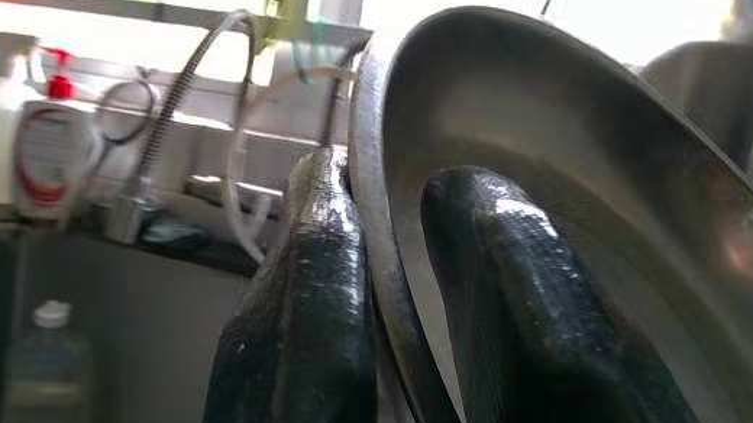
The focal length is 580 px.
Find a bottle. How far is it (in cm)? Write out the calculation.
Position in the image: (47, 390)
Opposite edges: (6, 382), (90, 391)
Span in pixels = √((90 − 6)² + (391 − 382)²) = 84 px
Physical span ≈ 8.2 cm
Distance = focal length × physical span ÷ span in pixels = 580 × 8.2 ÷ 84 = 56.6 cm
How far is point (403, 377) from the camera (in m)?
0.07
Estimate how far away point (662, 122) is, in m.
0.20
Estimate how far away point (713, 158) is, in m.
0.20
